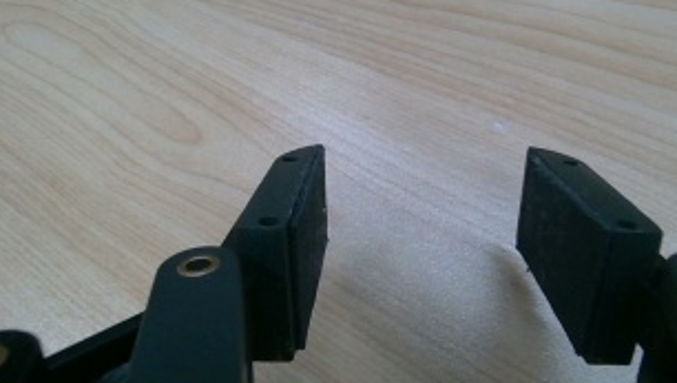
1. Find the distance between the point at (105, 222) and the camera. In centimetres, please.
13 cm, roughly.
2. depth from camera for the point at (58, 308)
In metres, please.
Maybe 0.12 m.
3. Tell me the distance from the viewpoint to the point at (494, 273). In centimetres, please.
I'd say 11 cm.
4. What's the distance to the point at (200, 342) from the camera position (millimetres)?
Roughly 56 mm.
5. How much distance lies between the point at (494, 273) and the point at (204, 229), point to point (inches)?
About 3 in apart.
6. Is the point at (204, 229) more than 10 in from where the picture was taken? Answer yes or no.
No.
